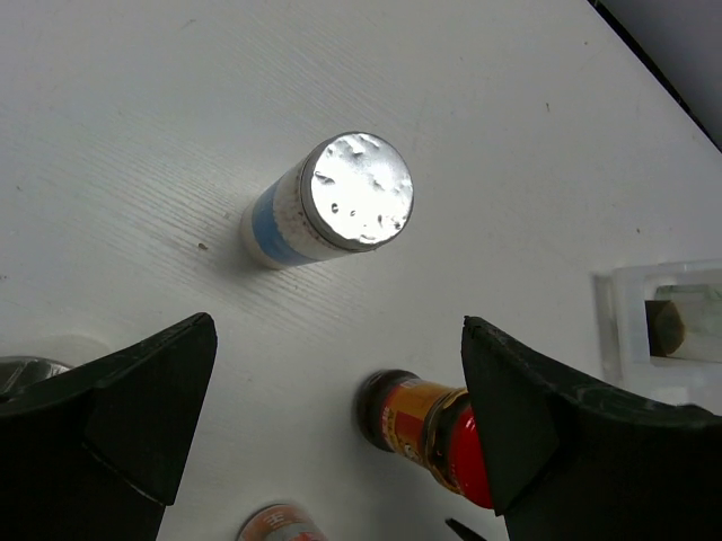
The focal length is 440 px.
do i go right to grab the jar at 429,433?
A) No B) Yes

B

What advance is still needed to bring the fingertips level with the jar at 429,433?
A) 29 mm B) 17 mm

B

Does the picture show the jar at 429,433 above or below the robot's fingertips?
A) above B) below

B

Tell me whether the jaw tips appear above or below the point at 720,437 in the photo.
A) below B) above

B

